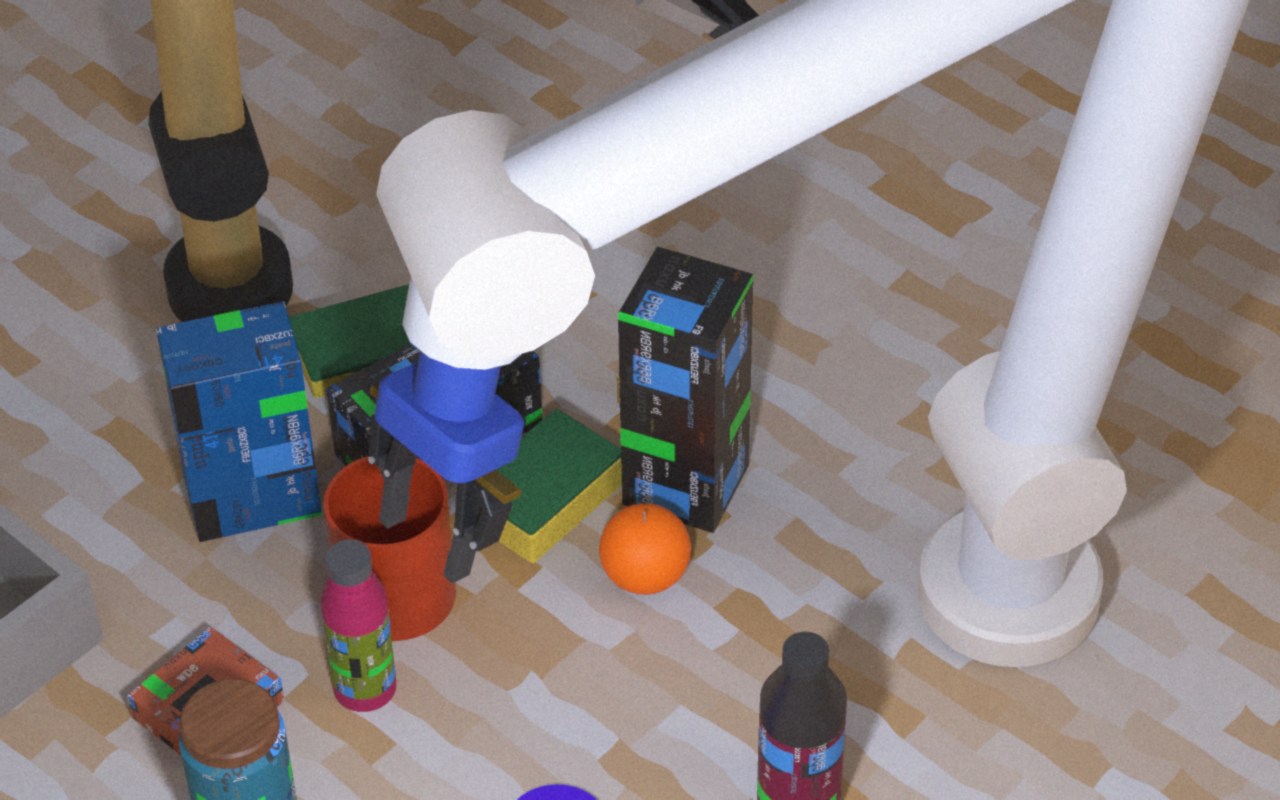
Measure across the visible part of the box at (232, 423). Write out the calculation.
Real span ≈ 9.3 cm
Edge pixels: (176, 434), (307, 409)
Span in the image = √((307 − 176)² + (434 − 409)²) = 133 px
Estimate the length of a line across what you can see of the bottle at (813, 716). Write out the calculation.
Real span ≈ 5.6 cm
Edge pixels: (759, 715), (845, 718)
Span in the image = √((845 − 759)² + (718 − 715)²) = 86 px
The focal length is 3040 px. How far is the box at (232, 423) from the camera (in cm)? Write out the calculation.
Depth = focal length × real span ÷ span in the image = 3040 × 9.3 ÷ 133 = 212.6 cm
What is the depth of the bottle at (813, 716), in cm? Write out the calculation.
Depth = focal length × real span ÷ span in the image = 3040 × 5.6 ÷ 86 = 198.0 cm
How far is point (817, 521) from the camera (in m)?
2.236
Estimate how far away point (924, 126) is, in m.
2.520
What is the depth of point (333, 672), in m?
2.105
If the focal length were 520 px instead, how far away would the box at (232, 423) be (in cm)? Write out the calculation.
Depth = focal length × real span ÷ span in the image = 520 × 9.3 ÷ 133 = 36.4 cm
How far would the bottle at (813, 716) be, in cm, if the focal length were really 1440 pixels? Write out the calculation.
Depth = focal length × real span ÷ span in the image = 1440 × 5.6 ÷ 86 = 93.8 cm
